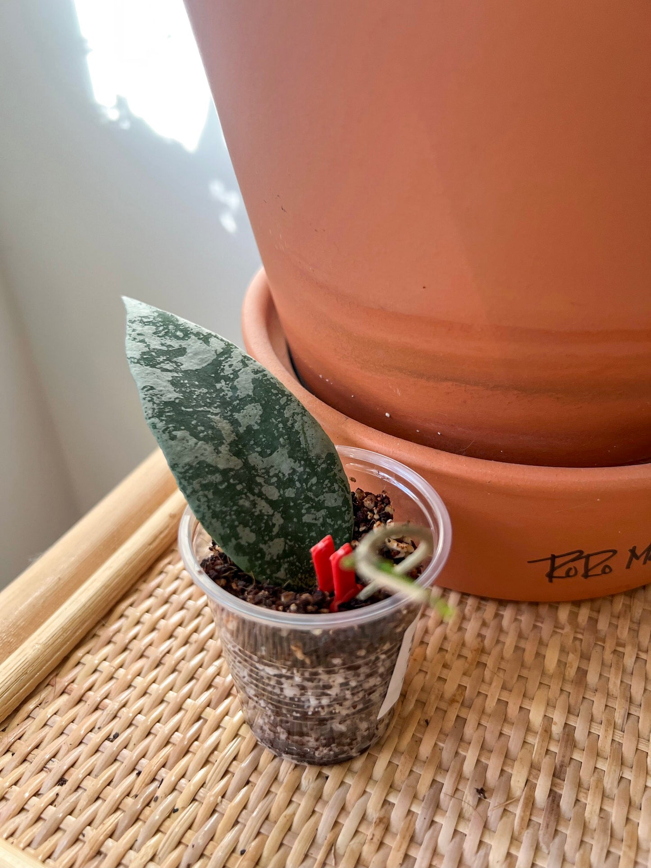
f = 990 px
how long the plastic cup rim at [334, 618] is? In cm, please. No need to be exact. Around 6 cm long.
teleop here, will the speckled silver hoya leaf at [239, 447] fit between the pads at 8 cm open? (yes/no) yes
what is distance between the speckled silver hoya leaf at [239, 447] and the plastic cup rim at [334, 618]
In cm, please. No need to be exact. Roughly 5 cm in a straight line.
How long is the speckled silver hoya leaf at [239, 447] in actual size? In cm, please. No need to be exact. Approximately 9 cm.
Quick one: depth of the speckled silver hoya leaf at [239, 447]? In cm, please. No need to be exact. 25 cm, roughly.
